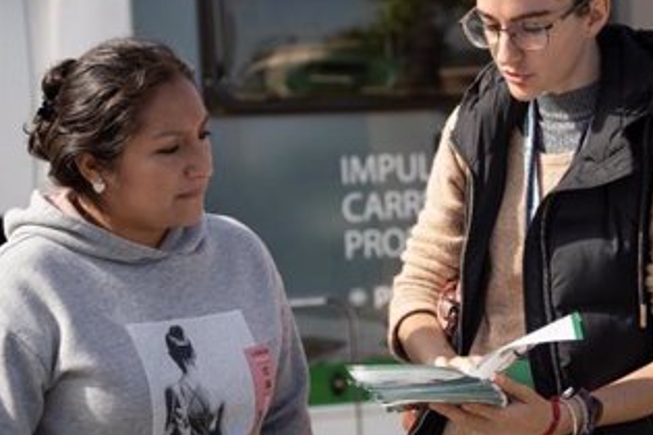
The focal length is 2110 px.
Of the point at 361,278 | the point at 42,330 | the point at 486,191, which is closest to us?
the point at 42,330

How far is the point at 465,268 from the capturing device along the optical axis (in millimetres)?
3328

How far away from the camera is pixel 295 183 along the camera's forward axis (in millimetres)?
6675

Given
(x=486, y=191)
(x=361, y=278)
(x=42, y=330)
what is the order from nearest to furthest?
(x=42, y=330) < (x=486, y=191) < (x=361, y=278)

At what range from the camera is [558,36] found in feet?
10.6

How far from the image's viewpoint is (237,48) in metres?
6.66

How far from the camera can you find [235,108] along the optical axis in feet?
21.8

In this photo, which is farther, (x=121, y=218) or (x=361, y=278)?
(x=361, y=278)

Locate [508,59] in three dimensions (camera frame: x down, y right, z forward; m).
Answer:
(-0.24, 0.28, 3.24)

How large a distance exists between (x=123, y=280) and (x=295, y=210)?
3773 millimetres

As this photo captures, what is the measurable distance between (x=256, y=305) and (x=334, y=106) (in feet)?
12.2

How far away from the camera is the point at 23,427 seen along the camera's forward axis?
9.18ft

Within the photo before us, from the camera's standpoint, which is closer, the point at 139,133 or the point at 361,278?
the point at 139,133

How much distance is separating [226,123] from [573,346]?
3.53m

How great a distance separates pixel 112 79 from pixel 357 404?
3.95 metres

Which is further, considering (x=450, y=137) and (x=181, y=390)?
(x=450, y=137)

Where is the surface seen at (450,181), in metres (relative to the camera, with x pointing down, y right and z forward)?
(-0.06, 0.20, 3.43)

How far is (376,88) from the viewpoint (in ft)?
22.2

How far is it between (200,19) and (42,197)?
367 cm

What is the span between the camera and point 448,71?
6.83 m

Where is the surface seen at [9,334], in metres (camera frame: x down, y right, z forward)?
(0.15, -0.42, 2.81)

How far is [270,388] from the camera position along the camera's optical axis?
3039 mm

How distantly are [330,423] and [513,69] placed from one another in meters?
3.61
